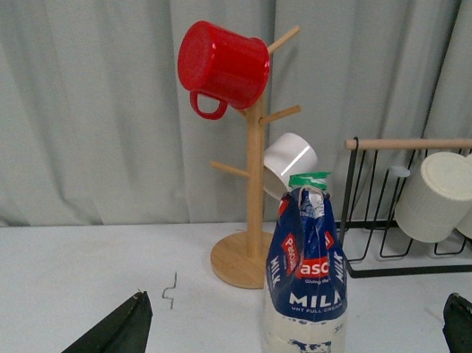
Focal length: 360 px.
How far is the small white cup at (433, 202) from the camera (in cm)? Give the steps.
Physical size ≈ 11.9 cm
Endpoints: (409, 235), (467, 156)
Size in pixels = sqrt((467 - 409)^2 + (235 - 156)^2) = 98 px
Depth = focal length * physical size / size in pixels = 360 * 11.9 / 98 = 43.7 cm
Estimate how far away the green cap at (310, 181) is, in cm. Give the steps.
Physical size ≈ 2.8 cm
Endpoints: (289, 181), (325, 181)
Size in pixels = 325 - 289 = 36 px
Depth = focal length * physical size / size in pixels = 360 * 2.8 / 36 = 28.0 cm
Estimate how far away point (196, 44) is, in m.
0.335
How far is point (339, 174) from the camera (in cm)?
56.6
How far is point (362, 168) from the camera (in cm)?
53.6
